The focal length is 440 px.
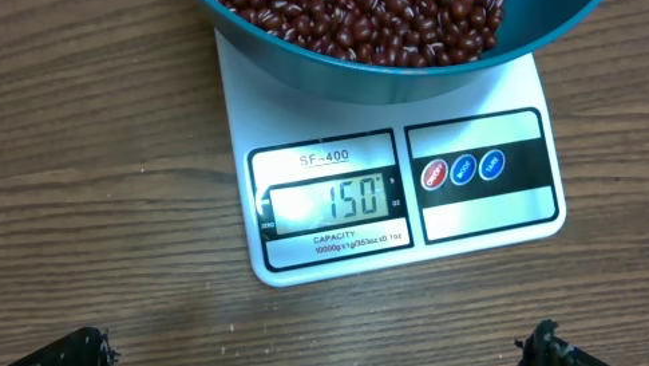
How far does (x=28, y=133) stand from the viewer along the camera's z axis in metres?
0.213

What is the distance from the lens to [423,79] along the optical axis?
0.125 metres

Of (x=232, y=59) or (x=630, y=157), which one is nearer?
(x=232, y=59)

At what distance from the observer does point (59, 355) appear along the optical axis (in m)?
0.078

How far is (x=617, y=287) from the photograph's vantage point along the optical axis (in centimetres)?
21.7

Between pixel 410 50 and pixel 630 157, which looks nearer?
pixel 410 50

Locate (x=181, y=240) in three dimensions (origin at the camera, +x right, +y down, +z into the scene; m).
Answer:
(-0.068, 0.028, 0.206)

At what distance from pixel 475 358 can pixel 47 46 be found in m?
0.265

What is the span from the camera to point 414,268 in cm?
21.2

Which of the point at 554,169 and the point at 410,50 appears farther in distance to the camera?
the point at 554,169

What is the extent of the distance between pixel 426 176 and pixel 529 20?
75 mm

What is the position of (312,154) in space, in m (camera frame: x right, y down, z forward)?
(-0.006, -0.013, 0.199)

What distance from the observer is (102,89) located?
0.723 feet

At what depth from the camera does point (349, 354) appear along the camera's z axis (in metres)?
0.200

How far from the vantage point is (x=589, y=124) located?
0.237 meters

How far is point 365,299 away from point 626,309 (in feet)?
0.437

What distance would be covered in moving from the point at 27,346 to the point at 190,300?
0.074 meters
